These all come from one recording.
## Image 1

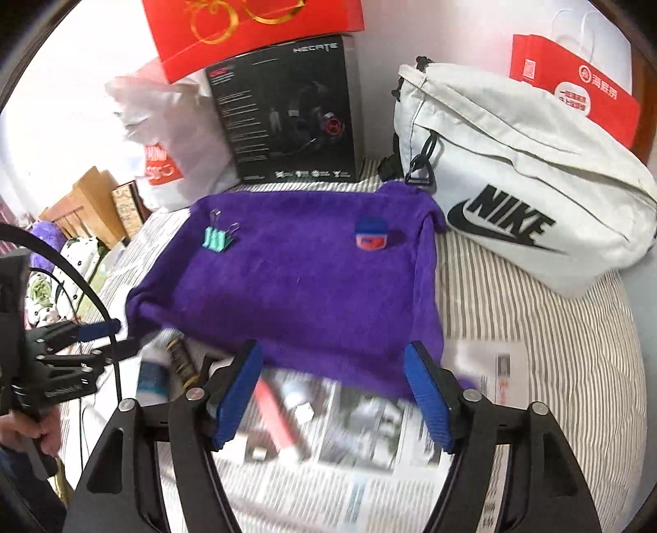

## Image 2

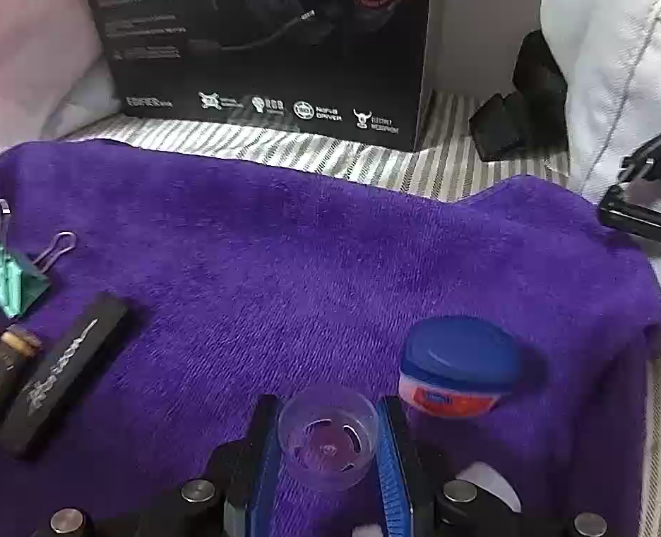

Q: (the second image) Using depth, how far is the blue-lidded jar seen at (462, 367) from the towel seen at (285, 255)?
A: Approximately 9.0 centimetres
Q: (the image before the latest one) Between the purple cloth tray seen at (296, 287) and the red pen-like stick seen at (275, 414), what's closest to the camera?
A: The red pen-like stick
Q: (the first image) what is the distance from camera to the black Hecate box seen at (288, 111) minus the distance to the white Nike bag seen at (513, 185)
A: Approximately 10.9 centimetres
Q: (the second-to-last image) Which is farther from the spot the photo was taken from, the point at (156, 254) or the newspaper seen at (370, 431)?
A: The point at (156, 254)
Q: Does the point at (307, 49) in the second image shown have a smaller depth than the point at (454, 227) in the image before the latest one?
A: Yep
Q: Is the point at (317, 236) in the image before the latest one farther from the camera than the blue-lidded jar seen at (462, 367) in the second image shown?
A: Yep
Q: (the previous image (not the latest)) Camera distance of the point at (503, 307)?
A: Approximately 22.2 centimetres
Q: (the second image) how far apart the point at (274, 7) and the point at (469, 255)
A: Approximately 15.7 centimetres
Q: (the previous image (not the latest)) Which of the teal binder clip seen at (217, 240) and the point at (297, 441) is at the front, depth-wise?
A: The point at (297, 441)
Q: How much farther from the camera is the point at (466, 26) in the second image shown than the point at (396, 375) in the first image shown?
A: 8.1 centimetres
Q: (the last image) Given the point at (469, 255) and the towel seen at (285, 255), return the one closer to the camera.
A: The point at (469, 255)
